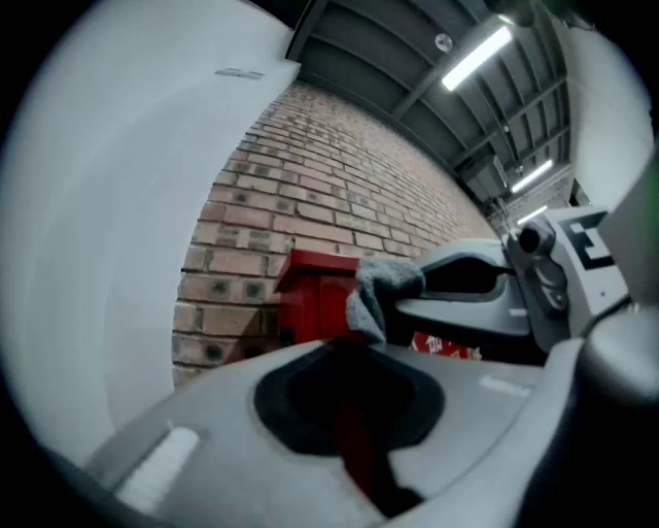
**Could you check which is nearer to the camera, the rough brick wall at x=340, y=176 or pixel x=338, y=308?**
pixel x=338, y=308

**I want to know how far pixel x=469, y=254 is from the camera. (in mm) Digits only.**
108

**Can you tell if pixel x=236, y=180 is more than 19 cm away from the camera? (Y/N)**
Y.

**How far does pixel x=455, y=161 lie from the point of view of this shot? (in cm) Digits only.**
192.2

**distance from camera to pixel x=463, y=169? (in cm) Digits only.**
205.2

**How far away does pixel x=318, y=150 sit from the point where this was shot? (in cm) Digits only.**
57.6

